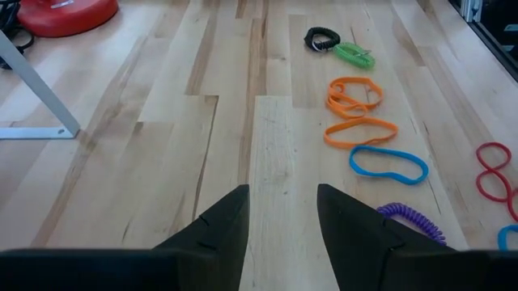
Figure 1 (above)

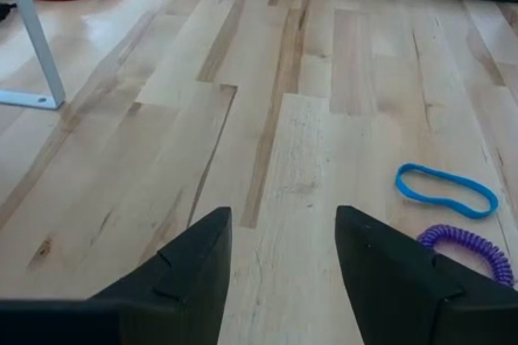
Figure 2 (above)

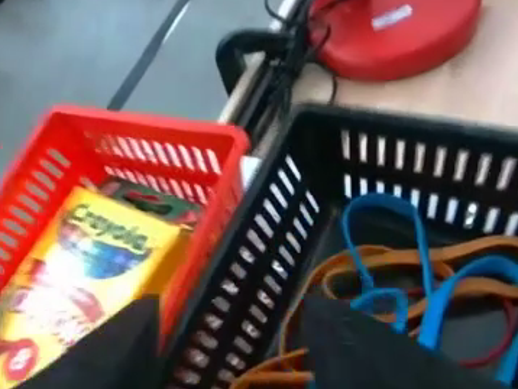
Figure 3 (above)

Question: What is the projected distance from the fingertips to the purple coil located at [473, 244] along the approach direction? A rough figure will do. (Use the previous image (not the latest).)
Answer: 4 in

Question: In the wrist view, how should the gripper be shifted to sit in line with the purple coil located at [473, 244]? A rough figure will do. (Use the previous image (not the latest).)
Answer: 5 in right; 3 in down

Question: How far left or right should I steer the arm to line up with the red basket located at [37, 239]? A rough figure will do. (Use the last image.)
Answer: 3 in left

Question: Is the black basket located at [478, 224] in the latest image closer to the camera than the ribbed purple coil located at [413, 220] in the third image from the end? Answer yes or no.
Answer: yes

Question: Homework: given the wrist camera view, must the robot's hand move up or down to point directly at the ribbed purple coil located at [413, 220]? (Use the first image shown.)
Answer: down

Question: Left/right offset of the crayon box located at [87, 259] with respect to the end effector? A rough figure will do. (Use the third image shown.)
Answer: 2 in left

